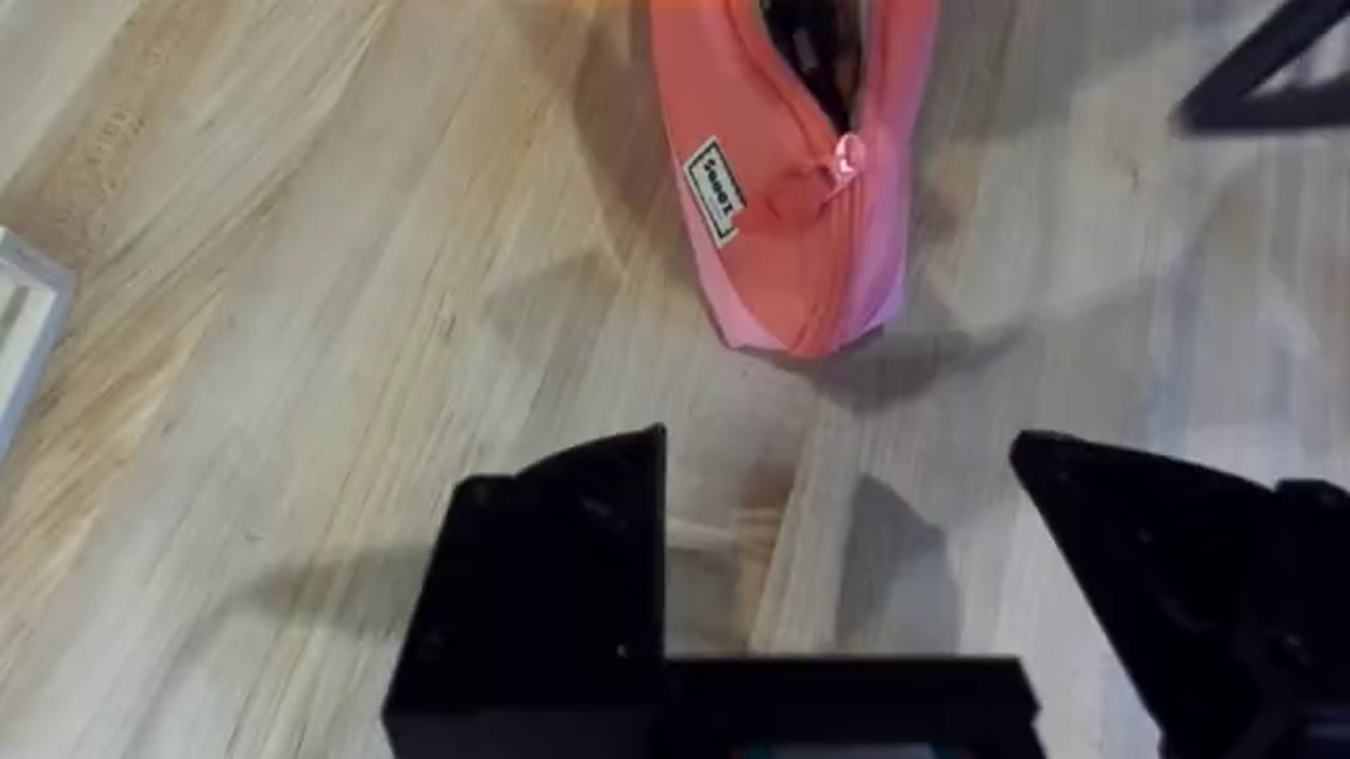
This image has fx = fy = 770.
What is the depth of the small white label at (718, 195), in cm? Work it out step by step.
True span ≈ 3.6 cm
Edges: (698, 151), (735, 233)
Span in pixels = sqrt((735 - 698)^2 + (233 - 151)^2) = 90 px
Depth = focal length * true span / span in pixels = 770 * 3.6 / 90 = 30.8 cm
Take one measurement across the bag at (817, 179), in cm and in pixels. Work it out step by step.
True span ≈ 8.9 cm
Edges: (680, 179), (910, 179)
Span in pixels = 910 - 680 = 230 px
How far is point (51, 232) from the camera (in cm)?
28.8
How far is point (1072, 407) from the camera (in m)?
0.33
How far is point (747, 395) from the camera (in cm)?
30.9
